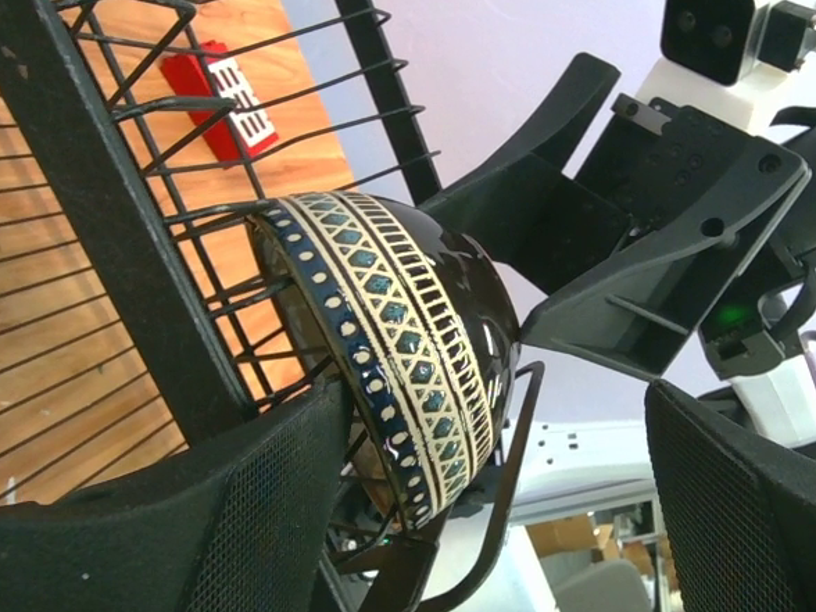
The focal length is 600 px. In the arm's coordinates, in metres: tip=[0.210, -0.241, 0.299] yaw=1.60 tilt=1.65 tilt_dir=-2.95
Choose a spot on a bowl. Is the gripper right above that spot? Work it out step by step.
Bowl: pixel (412, 344)
Where the gripper would land: left of the image
Gap right in the image ≈ -0.017 m (measured parallel to the ground, though from here the point appears right of the landing spot)
Gap up in the image ≈ 0.002 m
Image right, in the arm's axes = (cos(yaw), sin(yaw)) = (cos(1.60), sin(1.60)) = (-0.029, 1.000)
Image up, in the arm's axes = (-sin(yaw), cos(yaw)) = (-1.000, -0.029)
Move = gap right · image right + gap up · image up = -0.017 · (-0.029, 1.000) + 0.002 · (-1.000, -0.029) = (-0.002, -0.017) m
New position = tip + move = (0.210, -0.241) + (-0.002, -0.017) = (0.208, -0.258) m
Length of the move = √((-0.002)² + (-0.017)²) = 0.017 m
Lined up (within 0.02 m)? 0.017 < 0.02, so yes
